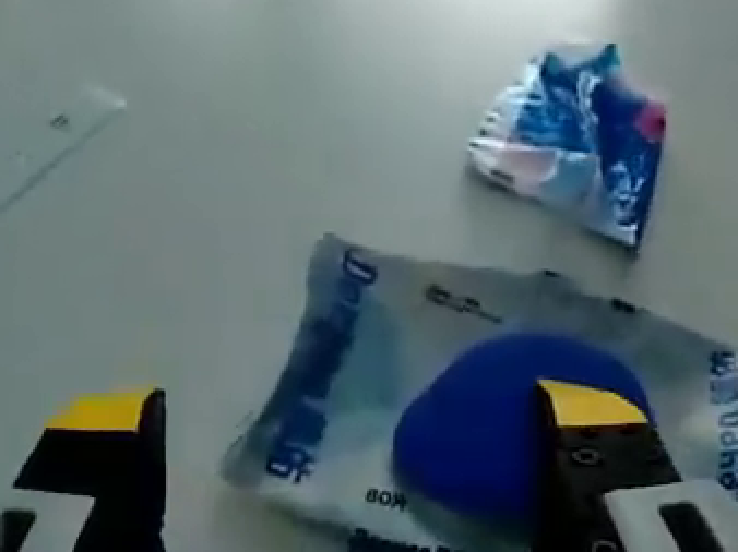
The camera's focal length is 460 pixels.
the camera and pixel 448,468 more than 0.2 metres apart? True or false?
false
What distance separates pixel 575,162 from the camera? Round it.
Somewhere near 0.20 metres.
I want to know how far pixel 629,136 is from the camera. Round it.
The depth is 0.25 metres.
